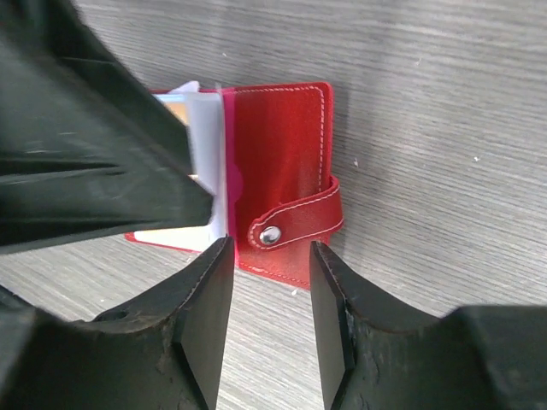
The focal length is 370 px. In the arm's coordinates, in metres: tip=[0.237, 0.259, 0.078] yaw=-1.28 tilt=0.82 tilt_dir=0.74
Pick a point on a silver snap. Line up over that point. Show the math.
Silver snap: at (269, 237)
Where the gripper would land: (289, 236)
Error right in the image: about -0.008 m
Error up in the image: about 0.000 m
Image right, in the arm's axes = (cos(yaw), sin(yaw)) = (cos(-1.28), sin(-1.28)) = (0.287, -0.958)
Image up, in the arm's axes = (-sin(yaw), cos(yaw)) = (0.958, 0.287)
Move = error right * image right + error up * image up = -0.008 * (0.287, -0.958) + 0.000 * (0.958, 0.287) = (-0.002, 0.008) m
Target = tip + move = (0.237, 0.259) + (-0.002, 0.008) = (0.235, 0.267) m
Distance to move = sqrt((-0.002)^2 + 0.008^2) = 0.008 m
Lined up already (within 0.02 m)? 0.008 < 0.02, so yes
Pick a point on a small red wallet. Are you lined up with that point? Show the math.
Small red wallet: at (256, 111)
Where the gripper would land: (289, 236)
Error right in the image: about -0.026 m
Error up in the image: about 0.058 m
Image right, in the arm's axes = (cos(yaw), sin(yaw)) = (cos(-1.28), sin(-1.28)) = (0.287, -0.958)
Image up, in the arm's axes = (-sin(yaw), cos(yaw)) = (0.958, 0.287)
Move = error right * image right + error up * image up = -0.026 * (0.287, -0.958) + 0.058 * (0.958, 0.287) = (0.048, 0.042) m
Target = tip + move = (0.237, 0.259) + (0.048, 0.042) = (0.285, 0.301) m
Distance to move = sqrt(0.048^2 + 0.042^2) = 0.064 m
Lined up (within 0.02 m)? 0.064 >= 0.02, so no
